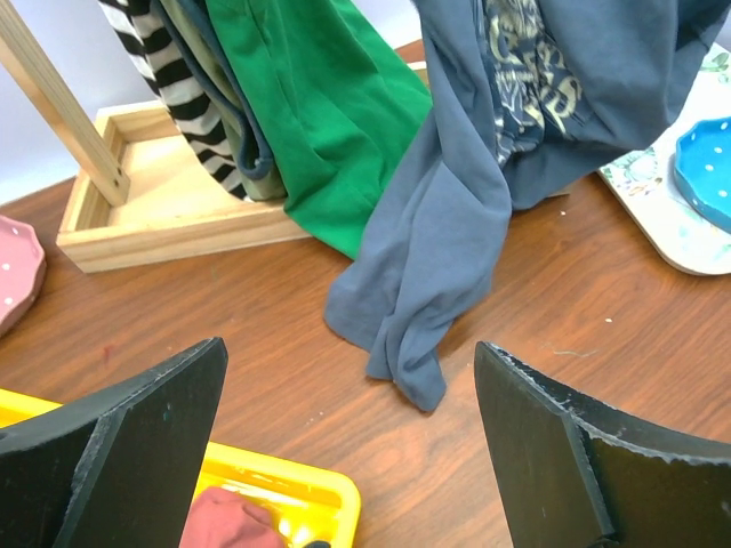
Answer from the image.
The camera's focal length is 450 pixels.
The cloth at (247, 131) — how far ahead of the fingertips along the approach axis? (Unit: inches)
Still 10.9 inches.

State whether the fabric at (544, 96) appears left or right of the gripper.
My answer: right.

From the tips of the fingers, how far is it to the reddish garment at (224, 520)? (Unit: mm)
The fingertips are 238 millimeters from the reddish garment at (224, 520).

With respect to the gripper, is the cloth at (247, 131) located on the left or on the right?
Left, I think.

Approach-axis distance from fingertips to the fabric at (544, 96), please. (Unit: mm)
The fabric at (544, 96) is 287 millimeters ahead.

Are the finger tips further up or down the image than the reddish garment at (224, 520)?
The finger tips are further up in the image.

